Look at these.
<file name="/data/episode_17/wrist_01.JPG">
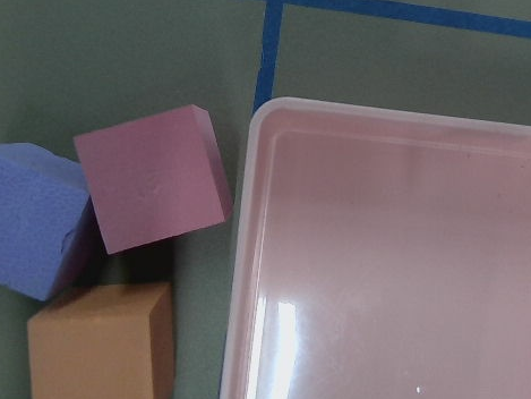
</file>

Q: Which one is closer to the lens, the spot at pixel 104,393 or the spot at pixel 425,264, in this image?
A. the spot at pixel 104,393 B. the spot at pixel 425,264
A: A
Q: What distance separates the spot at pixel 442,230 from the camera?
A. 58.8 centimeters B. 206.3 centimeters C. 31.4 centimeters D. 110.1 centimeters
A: C
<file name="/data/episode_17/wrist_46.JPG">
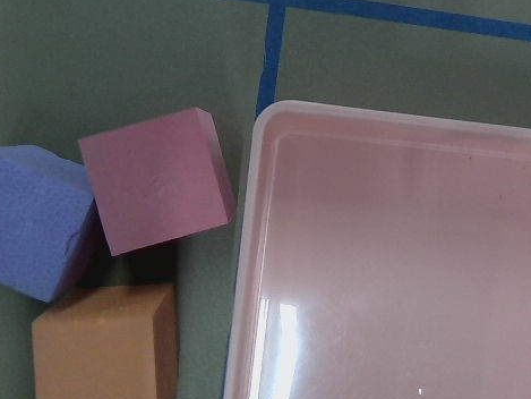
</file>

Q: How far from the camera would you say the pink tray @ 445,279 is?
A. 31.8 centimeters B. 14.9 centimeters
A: A
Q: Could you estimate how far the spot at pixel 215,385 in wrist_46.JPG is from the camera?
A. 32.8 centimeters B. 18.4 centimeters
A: A
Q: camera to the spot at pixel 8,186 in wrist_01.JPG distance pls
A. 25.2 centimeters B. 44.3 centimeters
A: A
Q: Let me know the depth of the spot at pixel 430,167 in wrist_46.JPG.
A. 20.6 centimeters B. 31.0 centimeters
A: B
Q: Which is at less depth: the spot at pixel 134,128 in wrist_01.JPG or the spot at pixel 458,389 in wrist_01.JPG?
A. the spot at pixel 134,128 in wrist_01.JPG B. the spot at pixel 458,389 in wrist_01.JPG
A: A
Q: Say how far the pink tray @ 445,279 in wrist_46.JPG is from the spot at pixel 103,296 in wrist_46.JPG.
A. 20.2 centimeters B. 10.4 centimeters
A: A
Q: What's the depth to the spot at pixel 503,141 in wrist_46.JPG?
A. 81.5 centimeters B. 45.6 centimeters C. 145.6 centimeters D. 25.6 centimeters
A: D
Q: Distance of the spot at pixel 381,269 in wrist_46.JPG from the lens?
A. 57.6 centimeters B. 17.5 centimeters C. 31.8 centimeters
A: C
